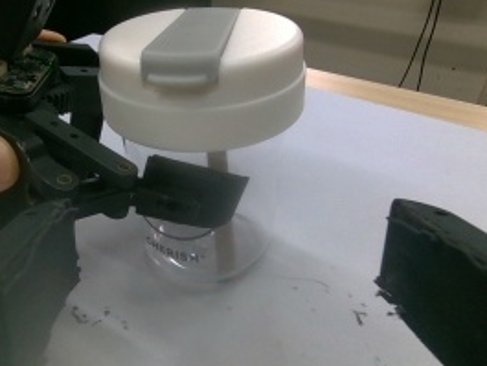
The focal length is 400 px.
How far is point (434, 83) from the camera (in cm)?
128.8
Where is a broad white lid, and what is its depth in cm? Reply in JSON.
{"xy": [192, 114], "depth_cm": 13.0}
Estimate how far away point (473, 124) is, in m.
0.360
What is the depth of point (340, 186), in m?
0.259
